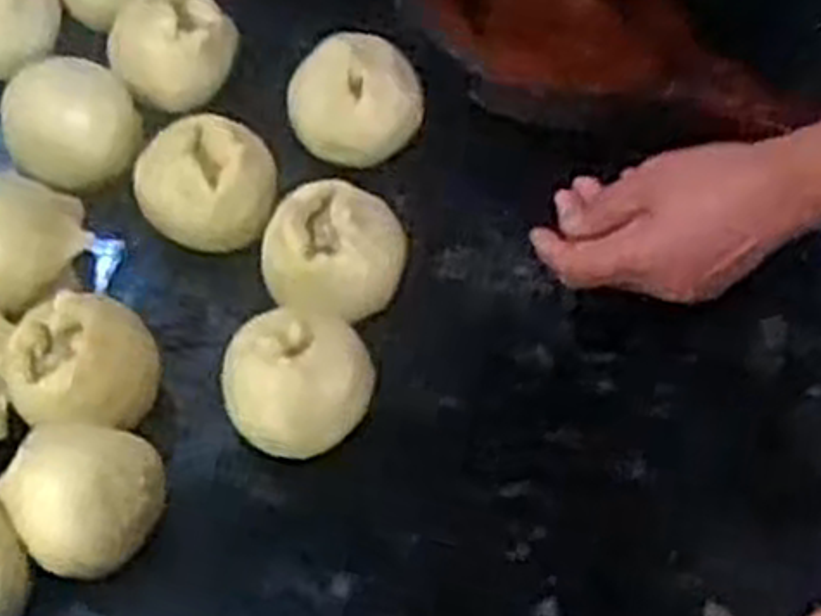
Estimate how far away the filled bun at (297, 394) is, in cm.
67.9
